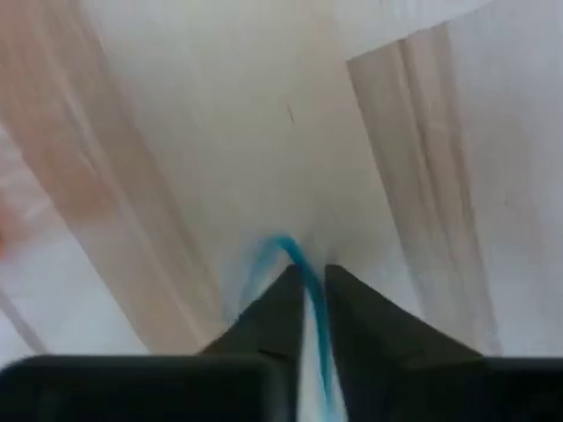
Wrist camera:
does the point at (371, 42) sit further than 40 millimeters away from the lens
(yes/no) Yes.
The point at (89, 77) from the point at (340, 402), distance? About 119 millimeters.
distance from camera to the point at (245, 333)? About 66 millimeters.
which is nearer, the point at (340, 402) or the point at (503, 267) The point at (503, 267).
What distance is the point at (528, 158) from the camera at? About 86 millimeters.
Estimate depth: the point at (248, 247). About 104 millimeters.
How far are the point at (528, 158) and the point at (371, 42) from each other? About 44 millimeters.
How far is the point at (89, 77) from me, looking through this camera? About 90 millimeters.
